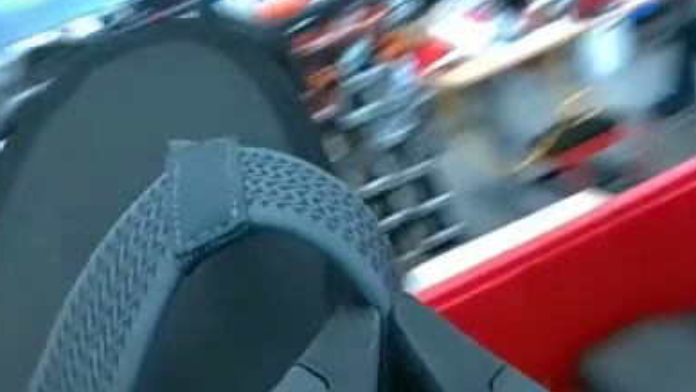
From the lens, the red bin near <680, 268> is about 477 millimetres away.
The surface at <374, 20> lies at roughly 2197 millimetres from the camera.
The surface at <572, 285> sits 459 millimetres from the camera.
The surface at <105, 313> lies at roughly 104 millimetres from the camera.
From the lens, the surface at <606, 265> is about 461 millimetres away.
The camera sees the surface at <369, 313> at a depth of 94 millimetres.
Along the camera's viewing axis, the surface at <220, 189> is 108 millimetres out.
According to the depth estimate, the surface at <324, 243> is 104 millimetres from the camera.
